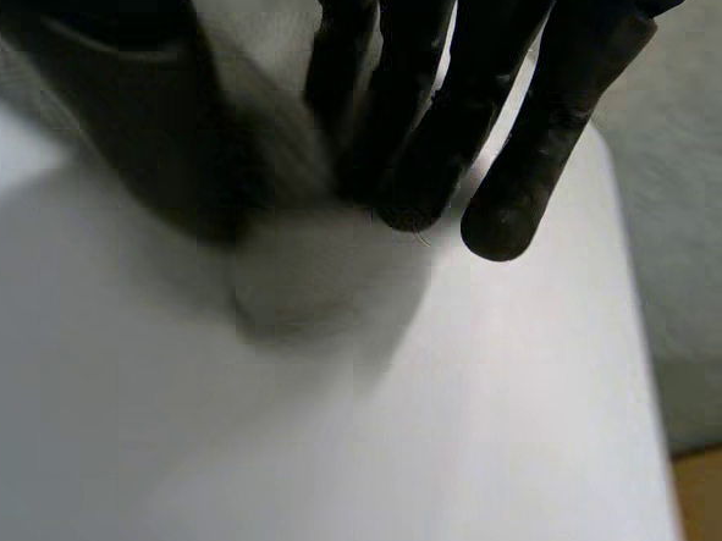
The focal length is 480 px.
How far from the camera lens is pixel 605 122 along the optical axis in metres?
0.600

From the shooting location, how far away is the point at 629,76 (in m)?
0.562

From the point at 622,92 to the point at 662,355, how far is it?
1.403ft

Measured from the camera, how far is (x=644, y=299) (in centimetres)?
71.9

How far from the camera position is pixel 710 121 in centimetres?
56.4

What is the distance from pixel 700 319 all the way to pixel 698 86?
342 millimetres

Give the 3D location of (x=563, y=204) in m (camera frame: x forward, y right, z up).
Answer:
(0.349, 0.146, 0.048)

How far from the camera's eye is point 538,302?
0.244 meters

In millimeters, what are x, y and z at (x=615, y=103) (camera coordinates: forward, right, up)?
(585, 308, 203)

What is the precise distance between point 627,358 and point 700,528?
653mm

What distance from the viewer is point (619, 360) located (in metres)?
0.277

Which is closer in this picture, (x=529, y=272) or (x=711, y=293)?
(x=529, y=272)

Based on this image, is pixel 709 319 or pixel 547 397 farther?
pixel 709 319

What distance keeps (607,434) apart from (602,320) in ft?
0.247

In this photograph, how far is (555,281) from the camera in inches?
10.58

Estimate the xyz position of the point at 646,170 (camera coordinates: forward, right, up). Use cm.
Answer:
(61.5, 36.4, 12.8)

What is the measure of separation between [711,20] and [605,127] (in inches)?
5.61

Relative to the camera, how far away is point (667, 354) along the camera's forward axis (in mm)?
760

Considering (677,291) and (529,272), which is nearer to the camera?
(529,272)

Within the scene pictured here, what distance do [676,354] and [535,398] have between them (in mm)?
688

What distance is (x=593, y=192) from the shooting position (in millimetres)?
423
